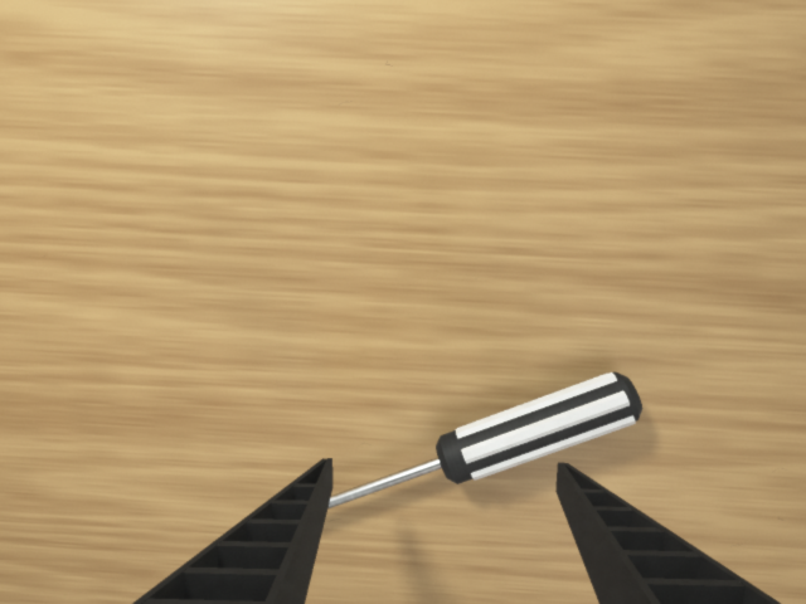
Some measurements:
After going 3 cm forward, am I still short of the screwdriver? (Y/N)
Answer: N
How far is the screwdriver displaced vertically from the end effector's aim, in the end effector frame (centimeters)?
Answer: 0.6 up
The surface at column 447, row 502: how do the jaws need to move on all three axes to get there (centimeters)?
Answer: 0.4 right; 3.6 down; 4.0 forward
How far does the hand need to go straight ahead to be even with the surface at column 545, row 71 (centimeters)? Digits only.
Answer: 4.0
How much lateral travel brings the tool tip in line with the screwdriver (centimeters)?
Answer: 3.0 right
How much approach distance remains between the fingertips and the surface at column 564, row 359 (centimeters)? Digits only.
Answer: 3.9
How far left/right must the TCP travel to sit in line with the surface at column 564, row 359 (centimeters)?
Answer: 5.0 right
